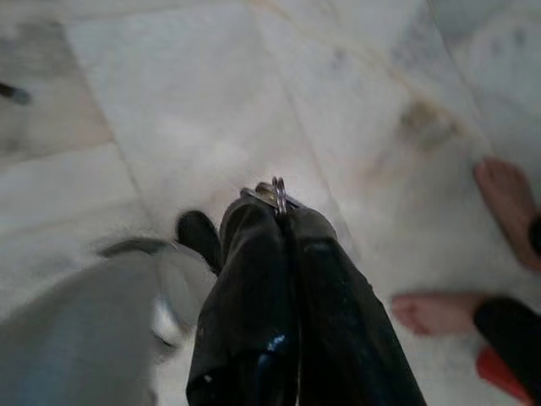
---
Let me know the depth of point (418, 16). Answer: 67.8 cm.
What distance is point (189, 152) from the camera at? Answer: 63.8 cm.
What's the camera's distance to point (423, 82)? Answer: 67.8 cm.
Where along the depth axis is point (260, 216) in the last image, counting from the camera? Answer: 8.0 cm.
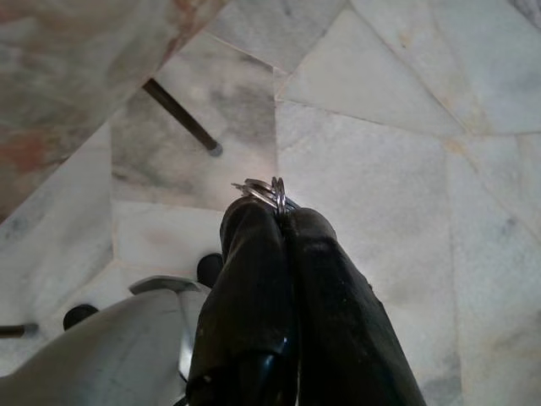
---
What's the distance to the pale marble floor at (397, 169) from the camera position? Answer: 66.9 cm.
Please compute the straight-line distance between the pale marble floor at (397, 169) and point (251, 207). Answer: 63.8 cm.
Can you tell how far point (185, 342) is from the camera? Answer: 27.3 cm.
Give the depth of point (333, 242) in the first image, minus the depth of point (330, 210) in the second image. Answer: -58.7 cm.
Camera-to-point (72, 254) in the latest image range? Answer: 63.7 cm.
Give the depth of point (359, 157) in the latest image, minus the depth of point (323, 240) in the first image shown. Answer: 59.7 cm.
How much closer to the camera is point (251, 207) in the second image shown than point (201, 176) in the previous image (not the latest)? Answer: 55.1 cm.
